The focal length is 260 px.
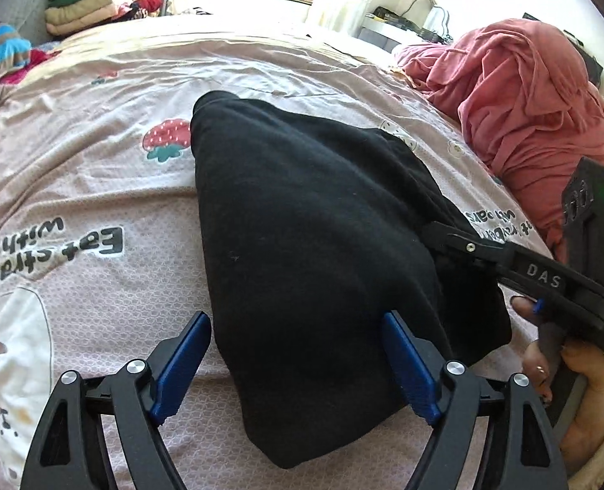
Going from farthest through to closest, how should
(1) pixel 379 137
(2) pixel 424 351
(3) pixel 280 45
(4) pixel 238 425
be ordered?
(3) pixel 280 45 > (1) pixel 379 137 > (4) pixel 238 425 > (2) pixel 424 351

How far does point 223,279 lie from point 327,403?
0.218 ft

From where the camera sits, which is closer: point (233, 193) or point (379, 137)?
point (233, 193)

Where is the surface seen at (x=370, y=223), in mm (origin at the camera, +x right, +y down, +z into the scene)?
(36, -11, 133)

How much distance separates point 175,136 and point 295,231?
197 millimetres

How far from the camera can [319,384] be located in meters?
0.089

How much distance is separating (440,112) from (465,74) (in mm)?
166

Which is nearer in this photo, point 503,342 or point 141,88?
point 503,342

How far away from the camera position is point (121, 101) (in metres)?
0.233

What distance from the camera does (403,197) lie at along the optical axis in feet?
0.562

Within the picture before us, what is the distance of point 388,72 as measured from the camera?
68.2cm

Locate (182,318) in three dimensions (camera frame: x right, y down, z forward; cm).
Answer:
(-6.8, 4.2, 13.2)

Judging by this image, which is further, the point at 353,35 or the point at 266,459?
the point at 353,35

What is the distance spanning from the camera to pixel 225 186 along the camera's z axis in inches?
4.94

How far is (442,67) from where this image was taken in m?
0.546

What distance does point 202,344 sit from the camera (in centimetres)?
10.0

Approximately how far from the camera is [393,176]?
17.5 cm

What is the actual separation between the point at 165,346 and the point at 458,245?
168 mm

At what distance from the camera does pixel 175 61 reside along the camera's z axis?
12.88 inches

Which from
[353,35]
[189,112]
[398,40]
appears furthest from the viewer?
[353,35]

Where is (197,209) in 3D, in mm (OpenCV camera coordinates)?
(-79, -27, 181)

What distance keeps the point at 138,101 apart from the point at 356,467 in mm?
411

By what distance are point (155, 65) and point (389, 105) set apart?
0.421 meters
